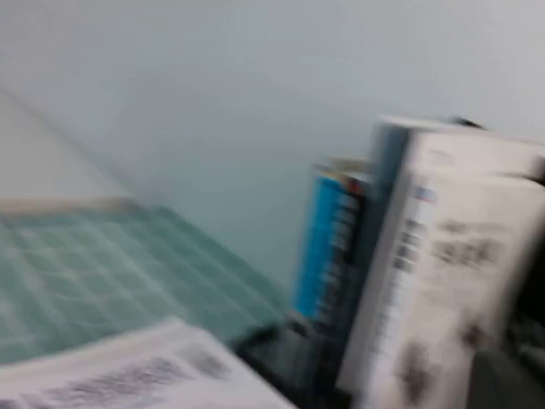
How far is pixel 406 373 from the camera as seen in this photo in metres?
0.425

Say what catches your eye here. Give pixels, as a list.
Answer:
- book (93, 401)

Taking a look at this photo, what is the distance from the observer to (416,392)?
1.455 feet

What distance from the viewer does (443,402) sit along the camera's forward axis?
0.475m

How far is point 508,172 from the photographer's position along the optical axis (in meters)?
0.425

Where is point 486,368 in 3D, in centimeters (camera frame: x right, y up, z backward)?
(3.6, -2.8, -10.6)

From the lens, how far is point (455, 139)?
1.252ft

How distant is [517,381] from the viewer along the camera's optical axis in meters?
0.098

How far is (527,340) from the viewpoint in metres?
0.480

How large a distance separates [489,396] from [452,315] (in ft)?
1.127

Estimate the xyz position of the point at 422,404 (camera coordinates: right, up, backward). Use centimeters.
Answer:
(10.8, -14.5, -45.5)

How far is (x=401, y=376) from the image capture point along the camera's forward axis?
423 millimetres
